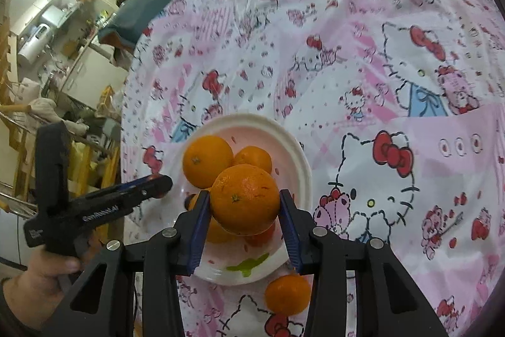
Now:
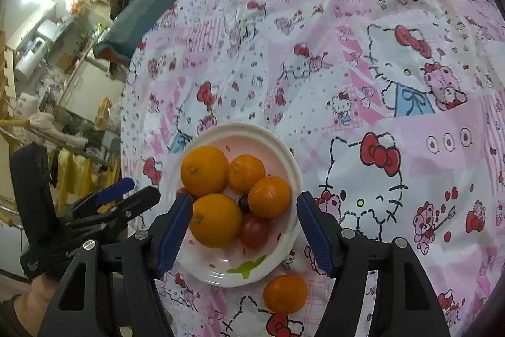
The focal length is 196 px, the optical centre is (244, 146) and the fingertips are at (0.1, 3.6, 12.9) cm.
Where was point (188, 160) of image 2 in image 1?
[191, 150]
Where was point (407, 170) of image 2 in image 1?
[420, 172]
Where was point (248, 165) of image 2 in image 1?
[255, 158]
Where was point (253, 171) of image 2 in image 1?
[259, 164]
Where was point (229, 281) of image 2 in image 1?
[229, 279]
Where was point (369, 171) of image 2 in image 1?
[382, 170]
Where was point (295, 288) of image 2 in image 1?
[298, 288]
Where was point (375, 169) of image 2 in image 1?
[388, 168]
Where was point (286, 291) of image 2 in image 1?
[290, 292]
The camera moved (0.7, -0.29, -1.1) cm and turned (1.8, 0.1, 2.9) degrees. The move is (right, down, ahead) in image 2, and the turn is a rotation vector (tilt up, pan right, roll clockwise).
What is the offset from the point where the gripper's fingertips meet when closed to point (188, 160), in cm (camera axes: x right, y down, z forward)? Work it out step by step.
Match in image 1: (191, 150)
Lens distortion: small
With the camera's turn undone = (191, 150) rotated by (-1.8, -0.1, -2.9) degrees = (191, 159)
Parallax in x = 191 − 188 = 3 px, too small to triangulate
Depth by eye ≈ 22.2 cm
Right of the camera ≈ -6.5 cm
Down from the camera ≈ 1.6 cm
Offset = (right, down, depth) − fingertips = (-6.5, 1.6, 22.2) − (0.1, 3.6, 12.9) = (-6.6, -2.0, 9.3) cm
Would closing now pinch that exact spot? no
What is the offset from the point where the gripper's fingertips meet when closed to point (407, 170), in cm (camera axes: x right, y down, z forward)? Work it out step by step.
Match in image 1: (420, 172)
Lens distortion: too large to triangulate
Depth by eye ≈ 12.4 cm
Right of the camera ≈ 14.1 cm
Down from the camera ≈ 2.1 cm
Offset = (right, down, depth) − fingertips = (14.1, 2.1, 12.4) − (0.1, 3.6, 12.9) = (14.0, -1.5, -0.5) cm
Would closing now pinch that exact spot? no
